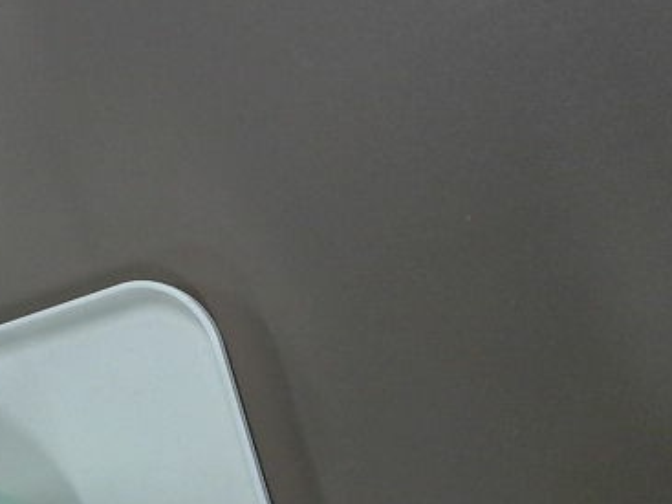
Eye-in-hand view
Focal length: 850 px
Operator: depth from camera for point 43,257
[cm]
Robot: 36.0 centimetres
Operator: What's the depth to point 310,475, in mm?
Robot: 336 millimetres
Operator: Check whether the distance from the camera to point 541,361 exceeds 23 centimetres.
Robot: yes
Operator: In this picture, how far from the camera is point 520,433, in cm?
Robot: 31.7 centimetres
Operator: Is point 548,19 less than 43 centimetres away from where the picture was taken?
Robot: yes
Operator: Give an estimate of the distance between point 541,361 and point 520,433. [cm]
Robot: 2.7 centimetres
